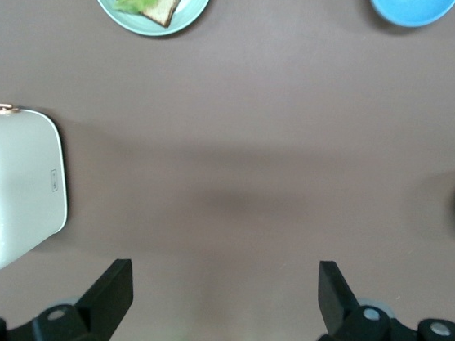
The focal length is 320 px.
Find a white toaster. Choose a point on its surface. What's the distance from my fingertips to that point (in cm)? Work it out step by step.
Where the fingertips would meet: pixel (226, 268), depth: about 16.4 cm
White toaster: pixel (24, 168), depth: about 46.6 cm
Forward = object depth - fingertip depth = 46.6 - 16.4 = 30.2 cm
Right of the fingertips: about -32.0 cm
Down from the fingertips: about -3.2 cm
Straight-line distance = sqrt(forward^2 + right^2 + down^2) = sqrt(30.2^2 + (-32.0)^2 + (-3.2)^2) = 44.1 cm
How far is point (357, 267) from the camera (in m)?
0.594
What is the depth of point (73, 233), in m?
0.603
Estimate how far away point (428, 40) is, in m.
0.510
